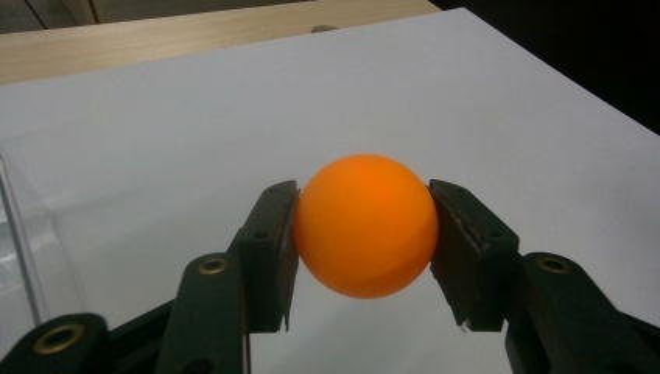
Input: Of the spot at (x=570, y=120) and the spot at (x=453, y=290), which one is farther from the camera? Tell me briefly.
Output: That's the spot at (x=570, y=120).
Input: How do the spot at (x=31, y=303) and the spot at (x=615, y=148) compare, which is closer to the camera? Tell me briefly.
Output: The spot at (x=31, y=303) sits closer.
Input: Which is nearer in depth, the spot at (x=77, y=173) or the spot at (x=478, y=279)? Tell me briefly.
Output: The spot at (x=478, y=279) is the nearer one.
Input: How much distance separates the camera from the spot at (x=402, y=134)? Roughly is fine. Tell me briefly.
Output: I'd say 30 cm.
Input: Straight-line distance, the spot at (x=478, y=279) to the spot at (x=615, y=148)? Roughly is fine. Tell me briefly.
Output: ~42 cm
